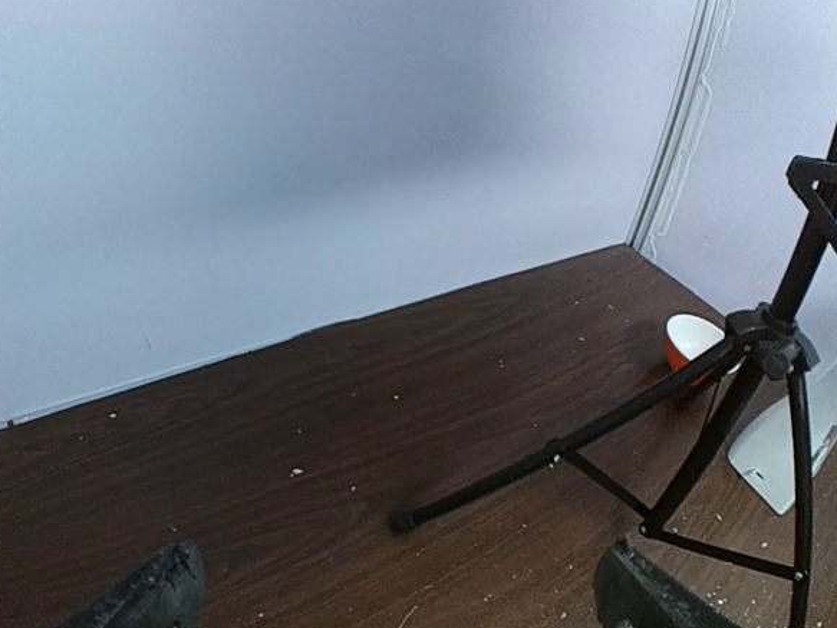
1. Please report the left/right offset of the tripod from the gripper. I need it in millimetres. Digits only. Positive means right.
213
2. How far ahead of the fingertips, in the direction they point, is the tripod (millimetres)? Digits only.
144
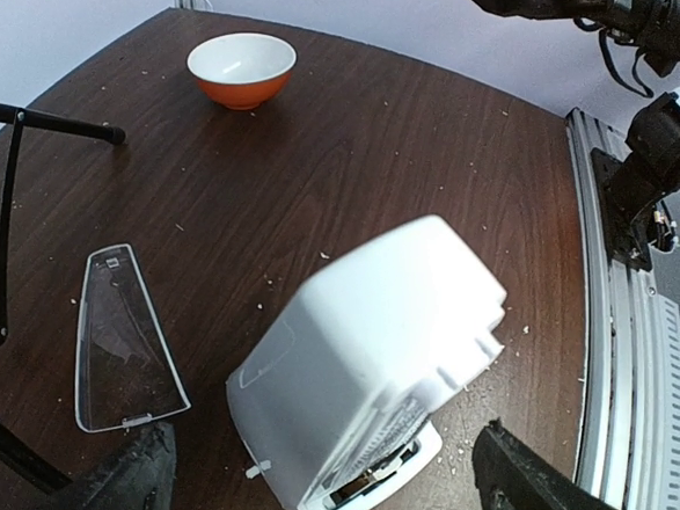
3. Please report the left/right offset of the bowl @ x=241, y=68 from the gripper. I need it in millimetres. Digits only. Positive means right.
-100
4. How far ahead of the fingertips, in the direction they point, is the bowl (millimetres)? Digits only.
405
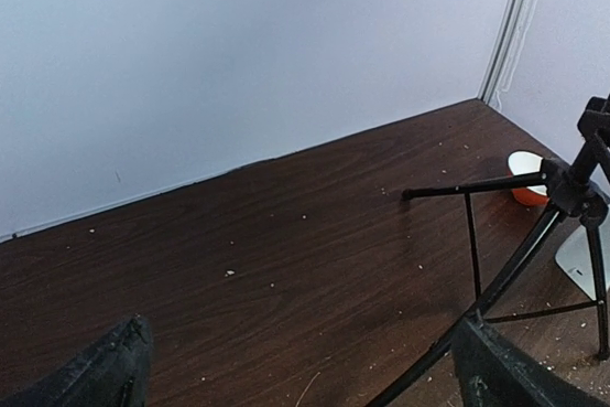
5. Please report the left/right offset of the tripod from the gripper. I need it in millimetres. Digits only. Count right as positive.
213
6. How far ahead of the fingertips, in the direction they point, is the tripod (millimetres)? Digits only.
128
